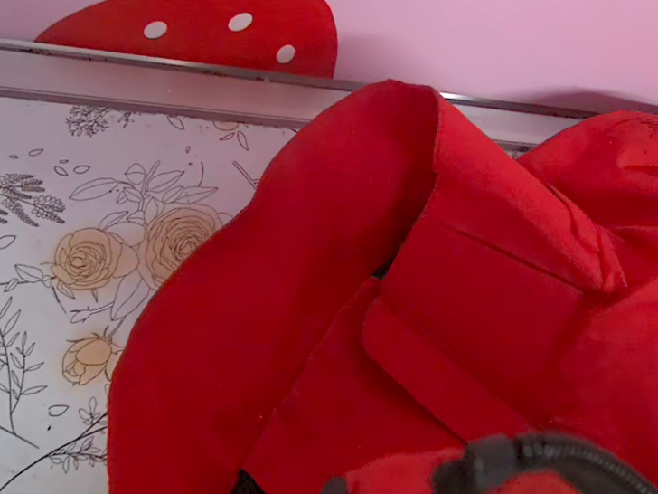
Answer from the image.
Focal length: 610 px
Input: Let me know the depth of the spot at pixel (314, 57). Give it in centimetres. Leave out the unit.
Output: 31.3
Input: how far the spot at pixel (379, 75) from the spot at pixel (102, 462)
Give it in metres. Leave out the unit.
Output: 0.211
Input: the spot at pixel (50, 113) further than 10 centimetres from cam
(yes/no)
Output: yes
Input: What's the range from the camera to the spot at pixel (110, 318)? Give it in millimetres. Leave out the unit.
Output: 265
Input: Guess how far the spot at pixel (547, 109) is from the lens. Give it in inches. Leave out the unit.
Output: 13.9
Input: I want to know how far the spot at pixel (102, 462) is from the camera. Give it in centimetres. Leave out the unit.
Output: 25.1
